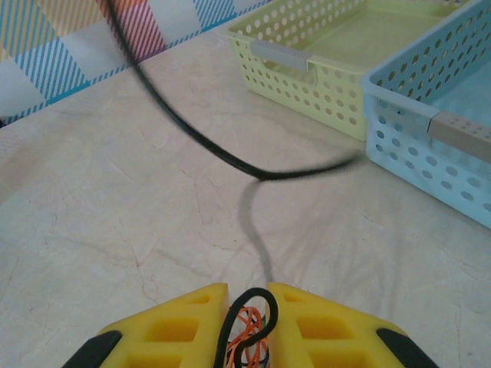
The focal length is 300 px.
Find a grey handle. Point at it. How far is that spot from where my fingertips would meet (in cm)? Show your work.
Where the fingertips would meet: at (246, 298), depth ~ 9.3 cm
Grey handle: at (461, 133), depth ~ 17.1 cm
Ahead = object depth - fingertip depth = 17.1 - 9.3 = 7.8 cm
Right of the fingertips ~ 12.5 cm
Down from the fingertips ~ -6.5 cm
Total distance = sqrt(ahead**2 + right**2 + down**2) = sqrt(7.8**2 + 12.5**2 + (-6.5)**2) = 16.1 cm
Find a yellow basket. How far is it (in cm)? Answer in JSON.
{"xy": [331, 34], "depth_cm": 45.6}
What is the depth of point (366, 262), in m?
0.22
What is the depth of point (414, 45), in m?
0.24
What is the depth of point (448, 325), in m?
0.18
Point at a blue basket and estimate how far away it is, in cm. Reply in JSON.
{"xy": [428, 93], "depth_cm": 29.0}
